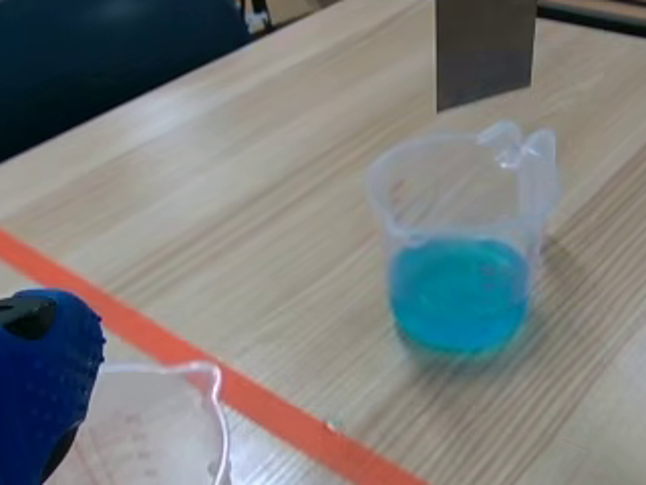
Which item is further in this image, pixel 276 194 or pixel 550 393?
pixel 276 194

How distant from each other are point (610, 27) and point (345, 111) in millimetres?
310

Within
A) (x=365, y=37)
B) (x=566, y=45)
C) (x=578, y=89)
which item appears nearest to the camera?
(x=578, y=89)

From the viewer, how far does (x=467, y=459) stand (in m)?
0.35

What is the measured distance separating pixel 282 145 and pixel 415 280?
266 mm

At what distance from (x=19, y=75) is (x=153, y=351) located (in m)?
0.40

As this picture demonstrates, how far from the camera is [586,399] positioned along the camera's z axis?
0.38 m

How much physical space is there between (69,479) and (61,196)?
0.32 metres

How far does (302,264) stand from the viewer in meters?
0.49

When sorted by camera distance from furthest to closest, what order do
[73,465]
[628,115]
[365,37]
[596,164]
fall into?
[365,37]
[628,115]
[596,164]
[73,465]

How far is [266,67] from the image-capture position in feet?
2.48

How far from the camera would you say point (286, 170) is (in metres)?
0.59

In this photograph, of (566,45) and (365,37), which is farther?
(365,37)

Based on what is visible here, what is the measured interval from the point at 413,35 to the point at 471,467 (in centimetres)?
53.6

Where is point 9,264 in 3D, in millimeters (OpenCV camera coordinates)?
(-203, 15, 519)

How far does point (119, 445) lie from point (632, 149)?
42.3 centimetres

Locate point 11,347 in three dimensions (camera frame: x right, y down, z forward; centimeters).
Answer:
(-3.6, 1.2, 9.2)

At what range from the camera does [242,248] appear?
1.676 ft

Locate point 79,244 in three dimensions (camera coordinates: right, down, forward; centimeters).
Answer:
(-16.1, 0.2, 53.1)

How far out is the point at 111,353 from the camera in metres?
0.44

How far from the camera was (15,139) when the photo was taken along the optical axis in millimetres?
725

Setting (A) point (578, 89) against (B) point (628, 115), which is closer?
(B) point (628, 115)

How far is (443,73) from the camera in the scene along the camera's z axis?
31.6 cm
